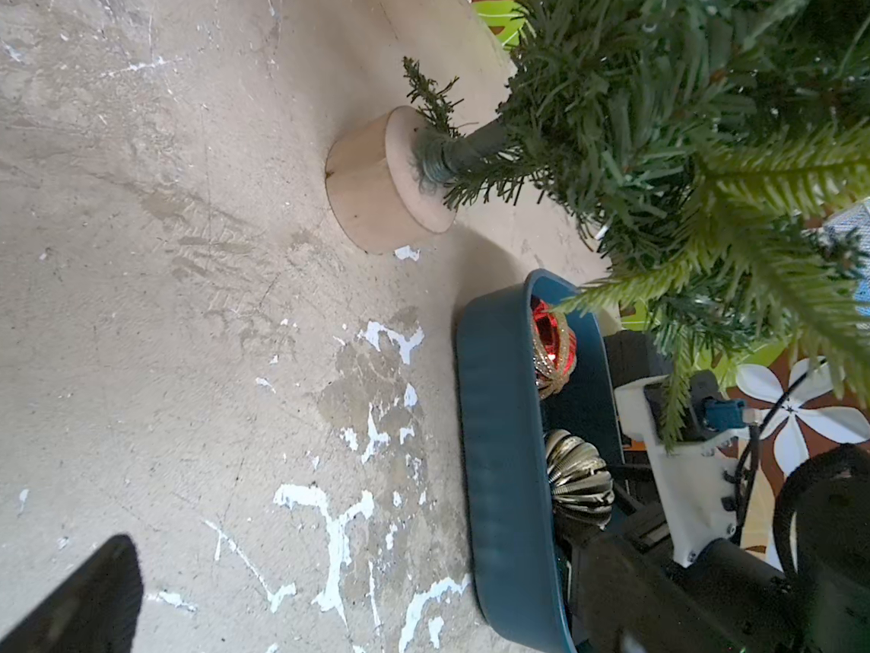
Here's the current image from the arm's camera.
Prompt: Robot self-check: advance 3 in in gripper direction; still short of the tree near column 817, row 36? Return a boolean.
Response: True

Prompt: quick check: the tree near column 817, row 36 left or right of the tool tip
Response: right

